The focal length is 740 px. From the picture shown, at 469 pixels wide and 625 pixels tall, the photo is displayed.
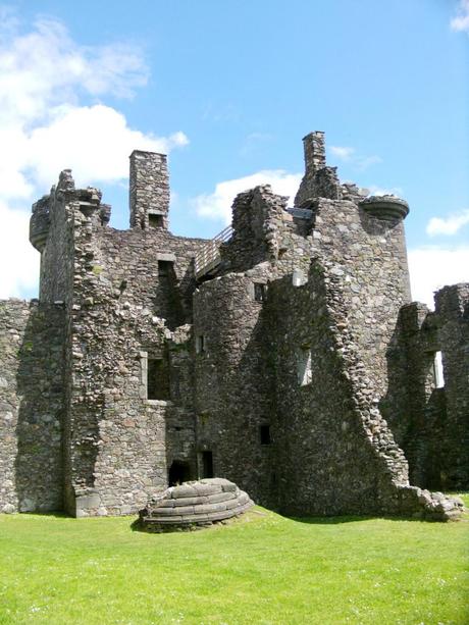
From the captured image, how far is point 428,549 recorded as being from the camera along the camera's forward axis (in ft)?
43.9

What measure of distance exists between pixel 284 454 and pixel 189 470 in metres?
3.50

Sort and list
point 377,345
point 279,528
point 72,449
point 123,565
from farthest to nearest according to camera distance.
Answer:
point 377,345
point 72,449
point 279,528
point 123,565

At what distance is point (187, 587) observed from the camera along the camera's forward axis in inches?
457

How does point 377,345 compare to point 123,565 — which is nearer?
point 123,565

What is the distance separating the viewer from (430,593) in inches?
417

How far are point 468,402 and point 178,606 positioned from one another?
1637 cm

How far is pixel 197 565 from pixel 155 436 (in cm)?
1126

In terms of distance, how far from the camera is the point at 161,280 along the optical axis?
30.5m

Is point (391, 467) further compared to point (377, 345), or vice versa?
point (377, 345)

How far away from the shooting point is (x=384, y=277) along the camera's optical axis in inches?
1132

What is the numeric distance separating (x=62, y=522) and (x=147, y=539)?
541cm

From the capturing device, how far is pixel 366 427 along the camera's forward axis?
19188 mm

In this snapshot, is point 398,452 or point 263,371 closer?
point 398,452

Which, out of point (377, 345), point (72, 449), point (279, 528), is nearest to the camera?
point (279, 528)

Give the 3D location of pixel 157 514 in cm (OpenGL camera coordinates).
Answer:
(-188, -492, -1806)

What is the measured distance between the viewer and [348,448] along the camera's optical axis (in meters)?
19.9

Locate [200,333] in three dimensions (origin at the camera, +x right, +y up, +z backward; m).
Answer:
(-1.16, -0.72, -25.05)

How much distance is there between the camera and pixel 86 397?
23.2 metres

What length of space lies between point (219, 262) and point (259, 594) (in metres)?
17.8

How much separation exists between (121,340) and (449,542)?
13418 mm

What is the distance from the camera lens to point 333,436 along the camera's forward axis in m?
20.6

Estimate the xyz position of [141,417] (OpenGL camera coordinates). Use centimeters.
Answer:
(-302, -340, -2398)
